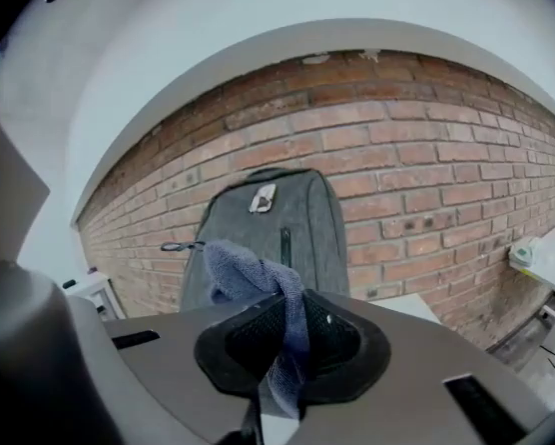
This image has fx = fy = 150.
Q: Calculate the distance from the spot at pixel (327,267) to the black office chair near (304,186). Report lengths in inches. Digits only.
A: not found
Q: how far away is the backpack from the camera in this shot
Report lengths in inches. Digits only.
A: 8.3
